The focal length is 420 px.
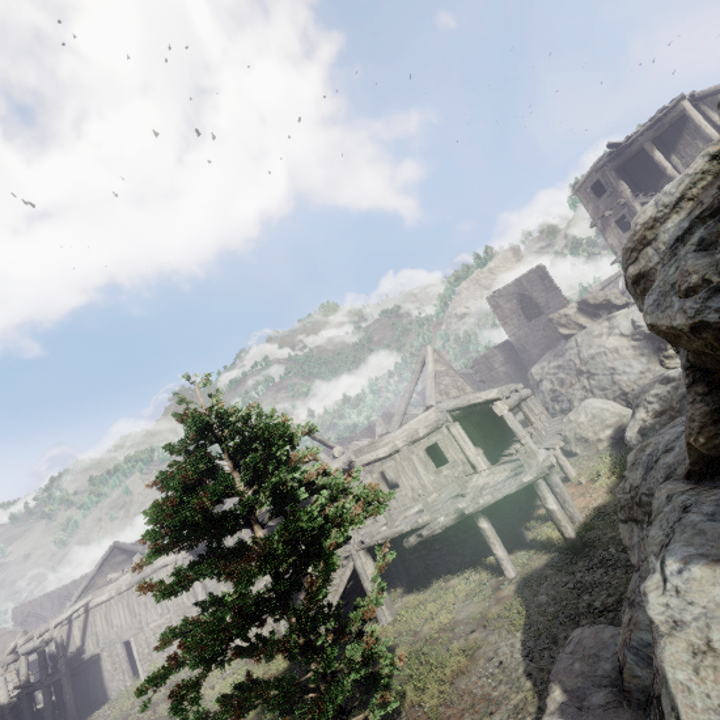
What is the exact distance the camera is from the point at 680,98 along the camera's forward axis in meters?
21.7

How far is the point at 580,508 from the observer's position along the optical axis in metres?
15.2

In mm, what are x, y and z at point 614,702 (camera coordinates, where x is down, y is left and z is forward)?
(4617, -3442, 5782)

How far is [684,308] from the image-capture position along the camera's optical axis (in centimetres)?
407

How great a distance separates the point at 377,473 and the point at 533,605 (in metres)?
8.12

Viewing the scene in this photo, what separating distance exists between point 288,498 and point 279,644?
234 centimetres

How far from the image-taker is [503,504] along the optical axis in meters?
15.3

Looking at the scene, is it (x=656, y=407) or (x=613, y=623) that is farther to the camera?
(x=656, y=407)

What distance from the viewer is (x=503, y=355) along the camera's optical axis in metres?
41.9

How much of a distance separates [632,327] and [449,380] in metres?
9.79

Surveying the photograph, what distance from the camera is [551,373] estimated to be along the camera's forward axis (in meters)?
26.3

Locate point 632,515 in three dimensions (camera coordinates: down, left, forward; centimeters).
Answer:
(282, -498, 770)

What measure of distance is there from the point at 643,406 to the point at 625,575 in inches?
291

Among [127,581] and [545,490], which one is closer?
[545,490]

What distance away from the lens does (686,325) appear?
406 centimetres

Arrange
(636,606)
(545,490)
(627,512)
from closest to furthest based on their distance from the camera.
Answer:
1. (636,606)
2. (627,512)
3. (545,490)

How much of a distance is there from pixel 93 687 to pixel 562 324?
119ft

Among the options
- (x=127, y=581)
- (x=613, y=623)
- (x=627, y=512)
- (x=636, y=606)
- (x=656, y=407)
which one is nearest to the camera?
(x=636, y=606)

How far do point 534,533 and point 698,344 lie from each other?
13231 mm

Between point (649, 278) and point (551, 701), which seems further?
point (551, 701)

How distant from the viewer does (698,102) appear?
75.1 ft

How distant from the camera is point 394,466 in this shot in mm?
17514

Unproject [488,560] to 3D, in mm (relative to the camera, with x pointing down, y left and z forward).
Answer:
(7117, -4584, 15062)
